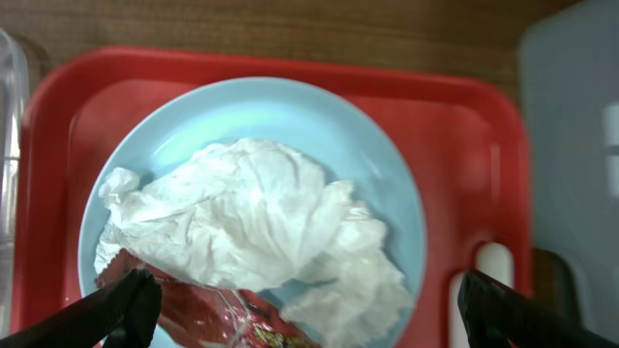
Q1. Less than 0.07 m from the camera: is that where the red wrapper at pixel column 208, row 314 is?
A1. No

Q2. Less than 0.08 m from the camera: is that where the spot at column 209, row 248 is?
A2. No

Q3. Less than 0.31 m from the camera: is that where the blue plate at pixel column 243, row 107 is?
A3. Yes

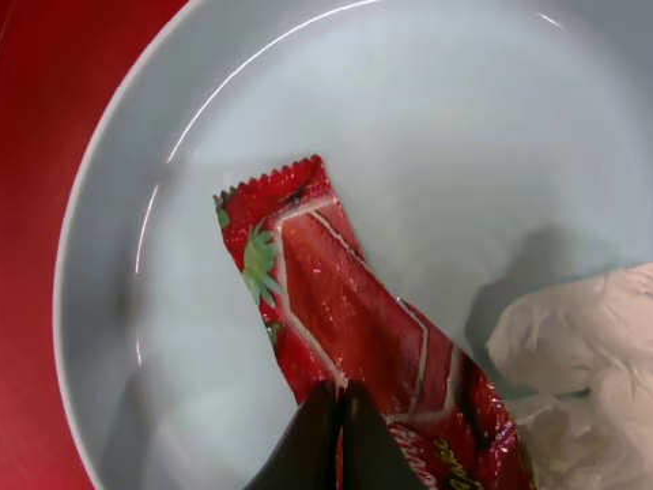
Q4. Less than 0.044 m from the camera: is that where the wrapper at pixel column 343, row 313 is?
A4. No

Q5. Less than 0.3 m from the camera: is that where the plate at pixel column 452, row 138 is?
A5. Yes

Q6. Less than 0.2 m from the camera: is that where the spot at column 143, row 285 is?
A6. Yes

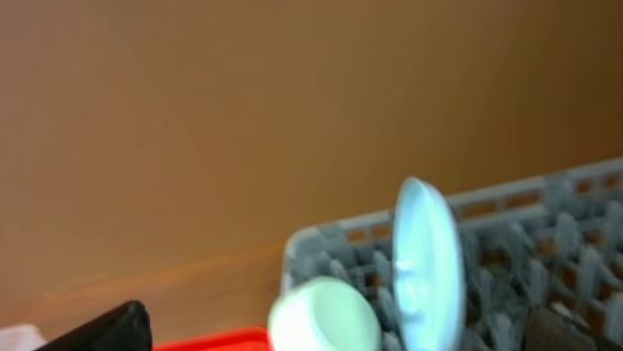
Q7. Less than 0.3 m from the camera: is that where the spot at column 499, row 180 is?
A7. No

Q8. Less than 0.75 m from the camera: is that where the spot at column 497, row 279 is?
A8. Yes

Q9. Less than 0.36 m from the camera: is that where the spot at column 225, row 176 is?
A9. No

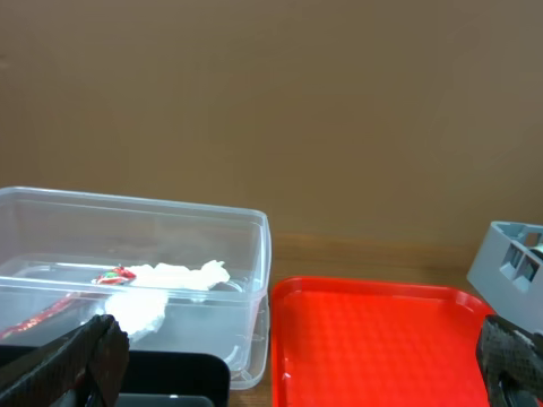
Q10. Less than 1 m from the camera: is that where the spot at column 172, row 146 is?
A10. Yes

Q11. Less than 1 m from the camera: is that where the spot at column 20, row 235 is?
A11. Yes

Q12. Less than 0.3 m from the camera: is that where the spot at column 428, row 130 is?
A12. No

